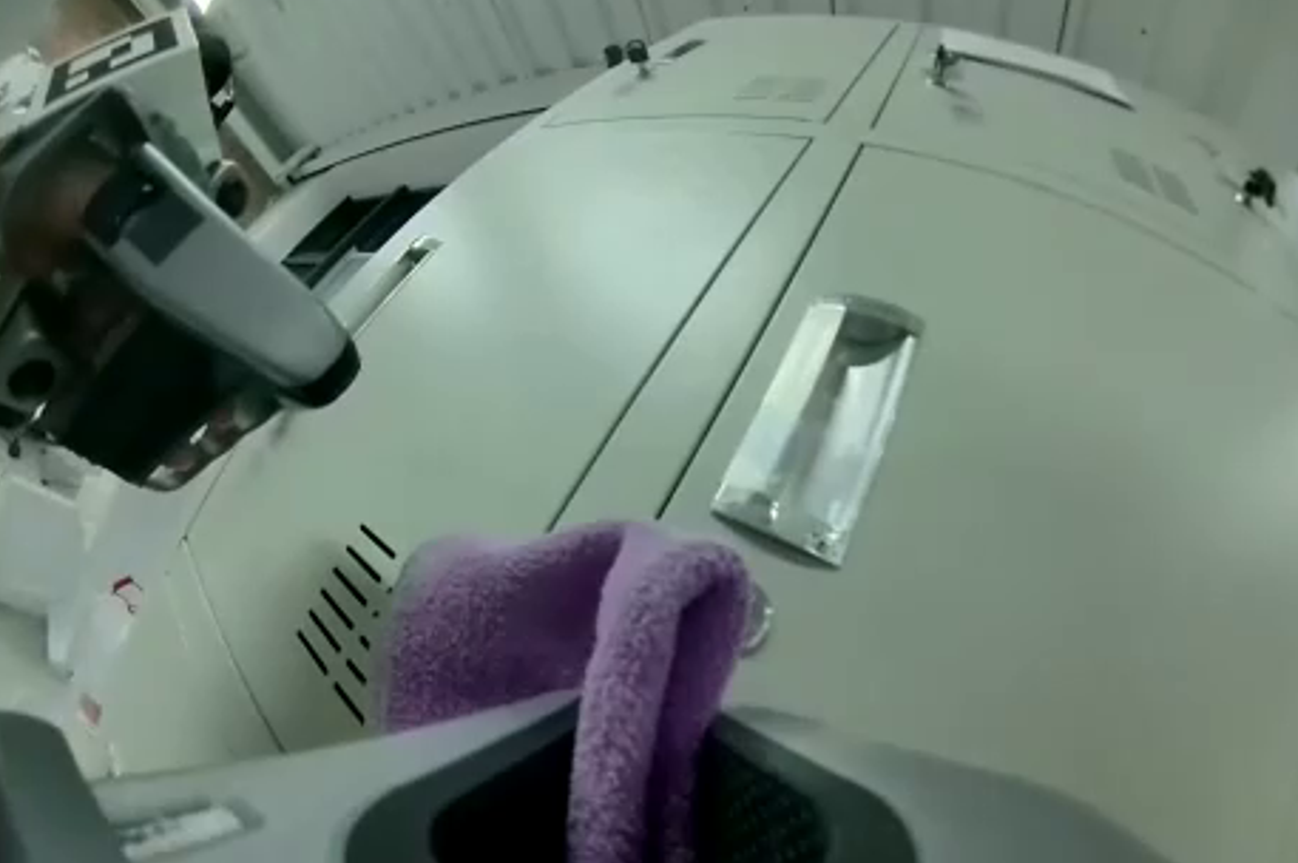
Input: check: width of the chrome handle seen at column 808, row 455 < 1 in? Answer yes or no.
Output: No.
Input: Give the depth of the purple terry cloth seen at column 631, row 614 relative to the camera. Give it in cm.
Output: Approximately 7.9 cm.
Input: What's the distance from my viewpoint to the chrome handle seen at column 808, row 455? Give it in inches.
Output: Approximately 5.3 in.
